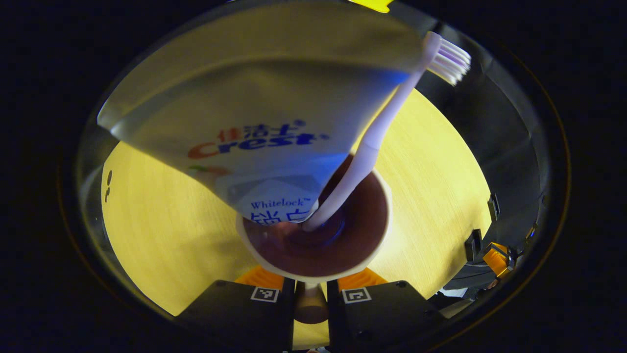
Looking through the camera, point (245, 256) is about 162 mm away.
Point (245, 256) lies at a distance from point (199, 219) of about 86 mm.
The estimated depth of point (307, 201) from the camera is 64 mm.
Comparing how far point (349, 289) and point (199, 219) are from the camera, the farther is point (199, 219).
